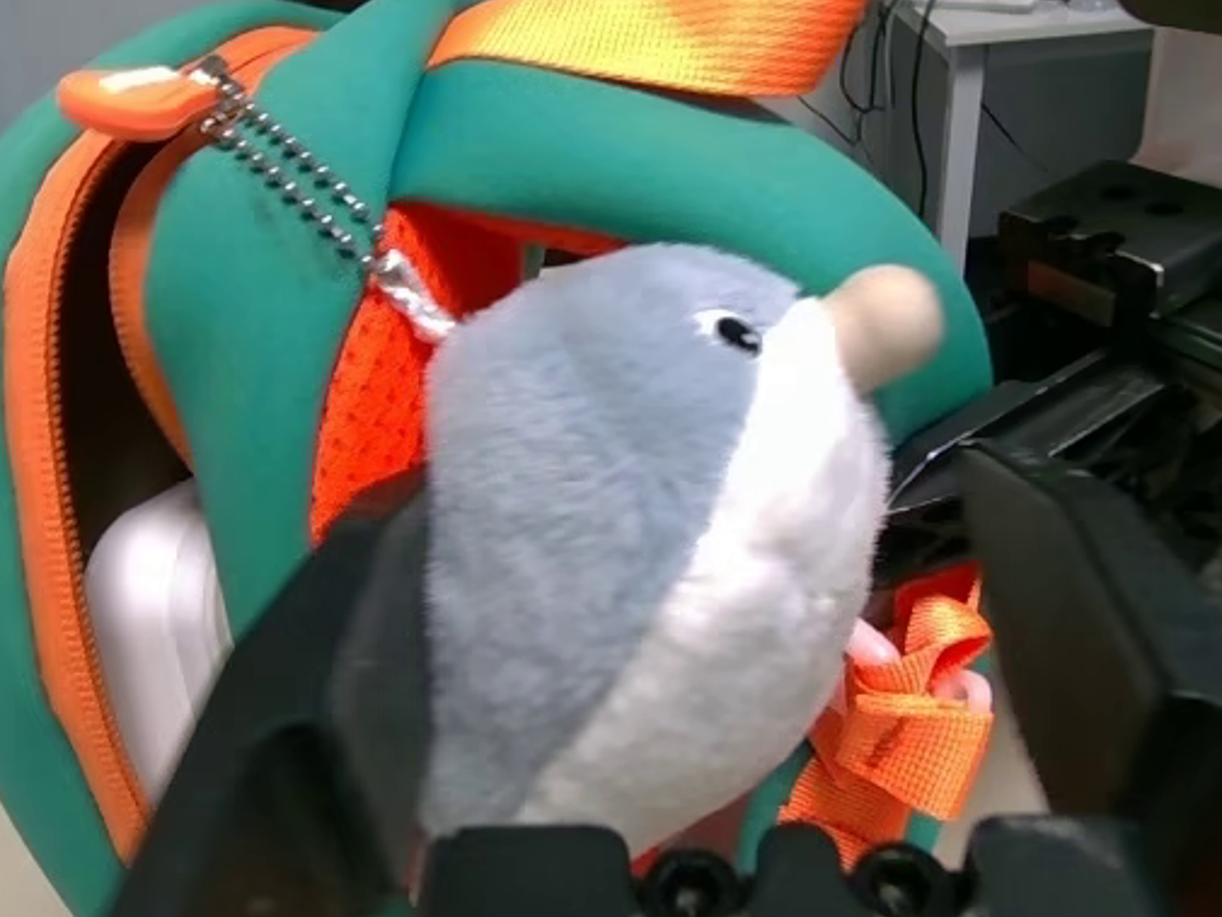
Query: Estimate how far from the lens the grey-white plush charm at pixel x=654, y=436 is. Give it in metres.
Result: The distance between the lens and the grey-white plush charm at pixel x=654, y=436 is 0.110 metres.
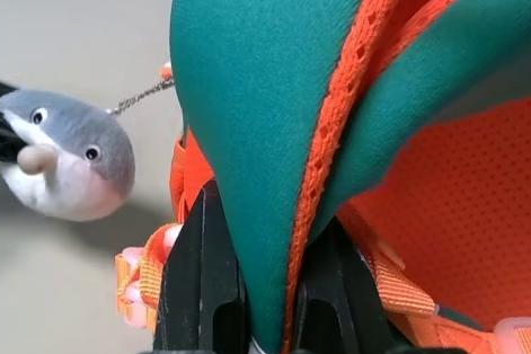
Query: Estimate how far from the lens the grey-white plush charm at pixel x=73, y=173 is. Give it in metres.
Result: The distance between the lens and the grey-white plush charm at pixel x=73, y=173 is 0.222 metres.
